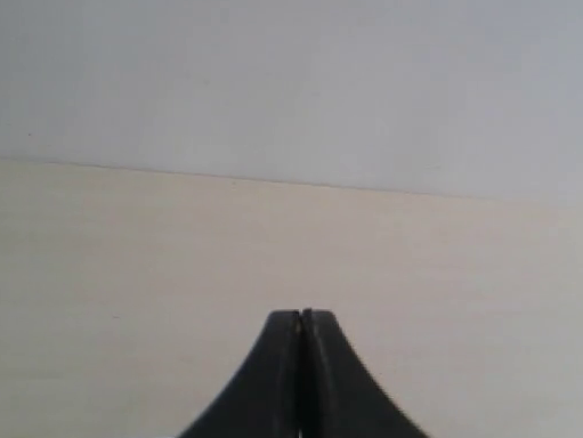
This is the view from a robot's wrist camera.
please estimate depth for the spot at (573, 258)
76 centimetres

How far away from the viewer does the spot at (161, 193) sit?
64 centimetres

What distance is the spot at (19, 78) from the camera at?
56 centimetres

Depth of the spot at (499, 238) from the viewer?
75 centimetres

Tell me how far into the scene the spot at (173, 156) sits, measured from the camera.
66 centimetres

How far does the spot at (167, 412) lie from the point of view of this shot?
43 centimetres

